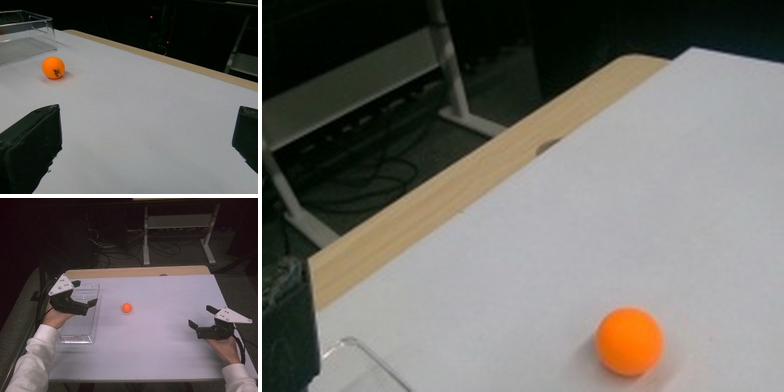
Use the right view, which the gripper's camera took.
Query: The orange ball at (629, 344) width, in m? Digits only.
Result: 0.042
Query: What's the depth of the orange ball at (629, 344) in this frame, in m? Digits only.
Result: 0.295
